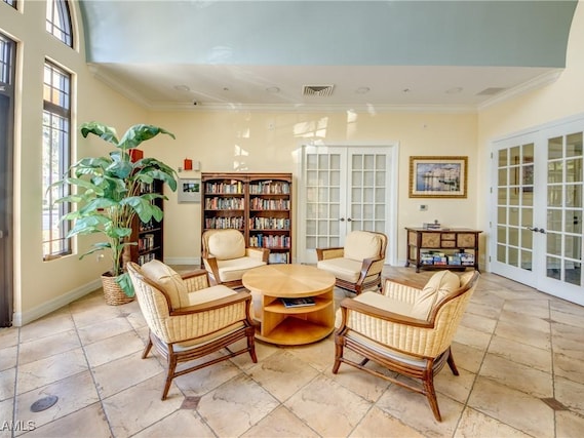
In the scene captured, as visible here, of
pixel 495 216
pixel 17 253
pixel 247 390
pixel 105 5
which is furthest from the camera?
pixel 495 216

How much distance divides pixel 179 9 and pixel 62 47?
1.48 meters

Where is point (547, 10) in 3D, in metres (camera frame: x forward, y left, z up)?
(3.40, -3.32, 2.71)

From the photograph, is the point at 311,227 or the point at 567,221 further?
the point at 311,227

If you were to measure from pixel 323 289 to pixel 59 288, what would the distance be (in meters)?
3.24

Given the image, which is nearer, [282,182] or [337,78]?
[337,78]

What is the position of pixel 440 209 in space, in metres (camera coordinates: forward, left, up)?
(5.20, -2.96, 0.18)

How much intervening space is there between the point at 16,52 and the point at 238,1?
2.49m

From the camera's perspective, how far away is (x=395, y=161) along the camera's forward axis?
5.18m

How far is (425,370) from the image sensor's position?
1635 millimetres

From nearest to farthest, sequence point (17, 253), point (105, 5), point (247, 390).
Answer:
point (247, 390)
point (17, 253)
point (105, 5)

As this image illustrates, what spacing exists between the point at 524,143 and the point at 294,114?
389 centimetres

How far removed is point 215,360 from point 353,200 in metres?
4.08

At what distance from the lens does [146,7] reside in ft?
11.2

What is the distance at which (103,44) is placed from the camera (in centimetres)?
352

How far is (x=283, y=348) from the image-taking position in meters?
2.34

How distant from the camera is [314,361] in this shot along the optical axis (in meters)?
2.16

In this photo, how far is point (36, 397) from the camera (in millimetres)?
1753

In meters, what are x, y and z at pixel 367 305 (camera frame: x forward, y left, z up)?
(1.98, -0.57, -0.65)

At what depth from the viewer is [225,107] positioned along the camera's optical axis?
5.08 meters

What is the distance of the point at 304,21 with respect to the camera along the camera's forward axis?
347cm

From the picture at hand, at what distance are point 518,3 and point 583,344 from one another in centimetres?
405

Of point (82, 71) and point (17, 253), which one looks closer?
point (17, 253)
